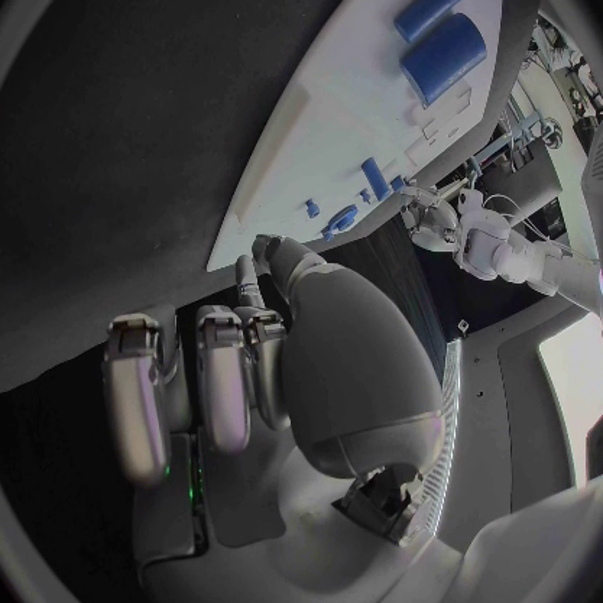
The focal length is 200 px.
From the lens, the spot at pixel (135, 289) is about 16 cm away.
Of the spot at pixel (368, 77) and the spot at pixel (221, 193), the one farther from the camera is the spot at pixel (221, 193).
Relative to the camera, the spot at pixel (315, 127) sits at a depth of 10 cm.
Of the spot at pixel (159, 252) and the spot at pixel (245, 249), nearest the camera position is the spot at pixel (159, 252).
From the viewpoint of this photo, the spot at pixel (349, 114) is 11 cm away.
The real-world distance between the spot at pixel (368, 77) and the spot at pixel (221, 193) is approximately 13 cm.
